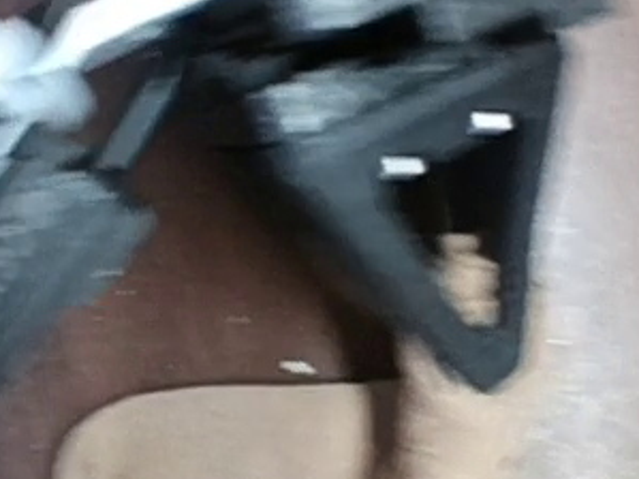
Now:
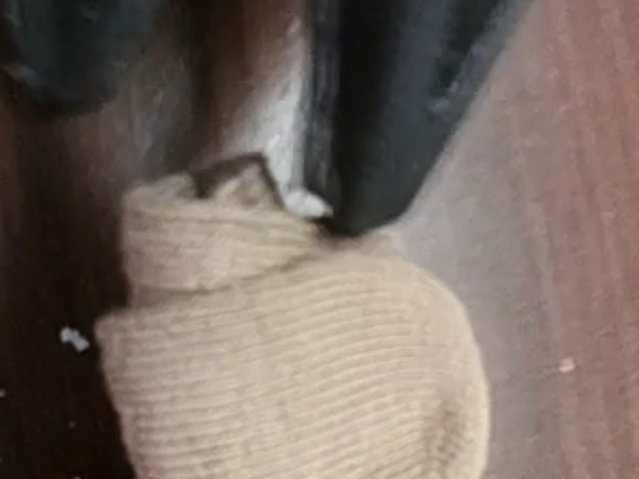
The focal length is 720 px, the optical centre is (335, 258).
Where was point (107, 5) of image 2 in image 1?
moved
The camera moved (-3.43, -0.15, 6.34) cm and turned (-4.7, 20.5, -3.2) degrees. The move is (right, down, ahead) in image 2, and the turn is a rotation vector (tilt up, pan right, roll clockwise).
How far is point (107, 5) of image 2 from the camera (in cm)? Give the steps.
In image 1: it moved, so can't triangulate
Estimated depth ≈ 9.9 cm
